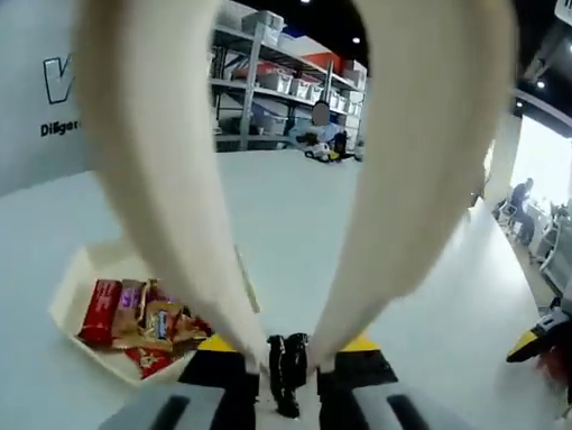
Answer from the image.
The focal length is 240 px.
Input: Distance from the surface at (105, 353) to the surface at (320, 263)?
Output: Looks like 278 mm.
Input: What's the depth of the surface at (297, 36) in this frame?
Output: Roughly 3011 mm.
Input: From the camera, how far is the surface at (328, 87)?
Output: Its depth is about 3084 mm.
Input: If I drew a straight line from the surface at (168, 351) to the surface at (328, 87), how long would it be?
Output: I get 3619 mm.
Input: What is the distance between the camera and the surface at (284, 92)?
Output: Roughly 2633 mm from the viewpoint.
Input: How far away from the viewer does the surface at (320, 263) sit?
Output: Roughly 320 mm from the viewpoint.
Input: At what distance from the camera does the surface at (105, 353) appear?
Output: 122 mm, roughly.
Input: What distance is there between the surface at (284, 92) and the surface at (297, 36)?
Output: About 1432 mm apart.
